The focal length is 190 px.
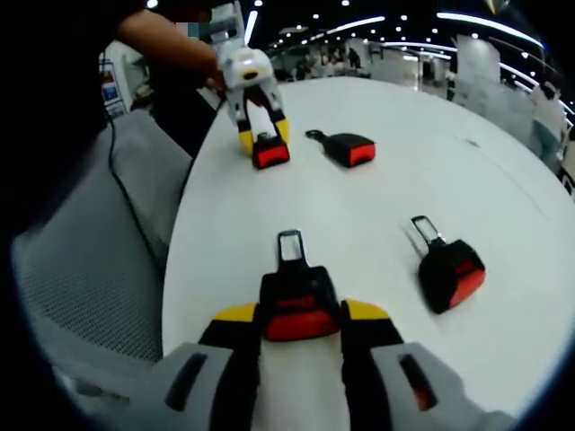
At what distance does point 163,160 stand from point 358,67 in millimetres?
5836

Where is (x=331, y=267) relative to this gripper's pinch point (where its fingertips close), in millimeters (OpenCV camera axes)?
(27, -22, 23)

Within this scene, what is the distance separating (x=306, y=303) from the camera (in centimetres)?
10.2

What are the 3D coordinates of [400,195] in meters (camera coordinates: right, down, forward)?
(0.123, -0.027, 0.192)

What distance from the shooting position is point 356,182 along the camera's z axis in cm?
21.9

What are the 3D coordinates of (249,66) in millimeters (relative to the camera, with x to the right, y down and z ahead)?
(-64, -220, 202)

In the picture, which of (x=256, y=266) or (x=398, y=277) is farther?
(x=256, y=266)

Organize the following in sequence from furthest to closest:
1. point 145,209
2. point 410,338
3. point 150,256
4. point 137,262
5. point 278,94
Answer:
point 278,94 → point 145,209 → point 150,256 → point 137,262 → point 410,338

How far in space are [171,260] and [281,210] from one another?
142 millimetres

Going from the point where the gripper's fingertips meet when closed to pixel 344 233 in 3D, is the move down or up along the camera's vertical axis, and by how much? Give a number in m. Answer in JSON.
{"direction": "up", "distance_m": 0.048}

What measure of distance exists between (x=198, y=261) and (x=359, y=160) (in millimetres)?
229

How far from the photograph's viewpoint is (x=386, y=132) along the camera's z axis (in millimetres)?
319

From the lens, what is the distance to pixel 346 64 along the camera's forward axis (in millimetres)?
3825

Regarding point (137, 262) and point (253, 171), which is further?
point (253, 171)

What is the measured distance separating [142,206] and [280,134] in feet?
0.813

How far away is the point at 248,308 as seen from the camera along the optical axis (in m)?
0.098

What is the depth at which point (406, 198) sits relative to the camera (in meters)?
0.186

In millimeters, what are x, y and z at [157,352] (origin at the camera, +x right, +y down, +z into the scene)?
(-127, 125, 107)

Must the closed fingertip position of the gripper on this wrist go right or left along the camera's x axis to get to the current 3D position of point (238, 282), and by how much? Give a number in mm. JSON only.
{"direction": "left", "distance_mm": 52}

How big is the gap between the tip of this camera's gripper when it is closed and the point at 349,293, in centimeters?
3.8

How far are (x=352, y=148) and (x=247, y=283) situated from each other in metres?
0.194

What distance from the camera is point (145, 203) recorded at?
21.8 cm

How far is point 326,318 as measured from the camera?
0.320 ft

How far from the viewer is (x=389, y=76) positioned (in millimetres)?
1363

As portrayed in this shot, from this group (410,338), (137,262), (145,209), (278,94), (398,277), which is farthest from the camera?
(278,94)

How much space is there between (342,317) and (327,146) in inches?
9.25

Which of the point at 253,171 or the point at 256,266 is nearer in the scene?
the point at 256,266
